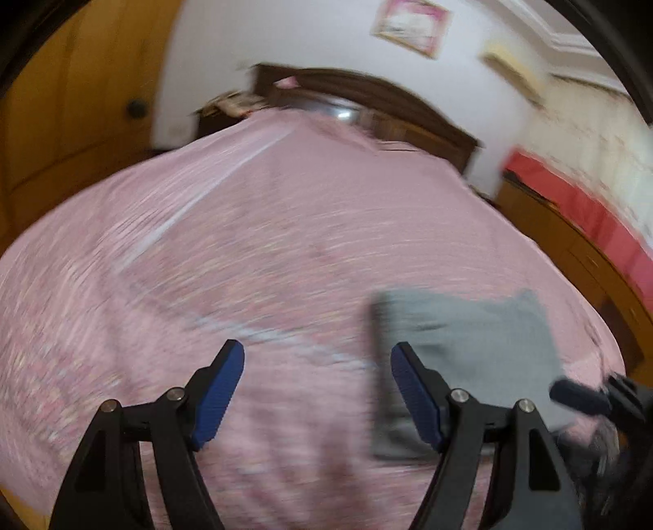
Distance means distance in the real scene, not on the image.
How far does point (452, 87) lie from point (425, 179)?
1.580m

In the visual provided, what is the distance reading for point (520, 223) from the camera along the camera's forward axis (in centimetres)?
182.0

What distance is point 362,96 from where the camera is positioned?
1742 millimetres

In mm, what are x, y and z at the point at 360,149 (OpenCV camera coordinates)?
(255, -755, 1305)

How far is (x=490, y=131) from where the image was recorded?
181.1 centimetres

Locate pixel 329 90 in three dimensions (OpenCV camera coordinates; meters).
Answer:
(0.112, -1.637, 1.720)

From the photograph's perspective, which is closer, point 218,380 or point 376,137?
point 218,380

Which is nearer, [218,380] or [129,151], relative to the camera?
[218,380]

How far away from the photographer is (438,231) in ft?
1.883

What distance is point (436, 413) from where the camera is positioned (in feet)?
0.216

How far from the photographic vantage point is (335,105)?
5.811 feet

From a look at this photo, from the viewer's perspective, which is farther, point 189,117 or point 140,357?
point 189,117

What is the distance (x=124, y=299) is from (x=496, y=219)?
150.6 cm

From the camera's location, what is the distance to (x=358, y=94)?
173.4 centimetres

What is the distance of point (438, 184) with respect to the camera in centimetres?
117.6

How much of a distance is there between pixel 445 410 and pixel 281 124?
5.468ft

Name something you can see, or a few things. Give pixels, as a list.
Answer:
- pink bed (265, 228)

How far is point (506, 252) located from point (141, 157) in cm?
285.5
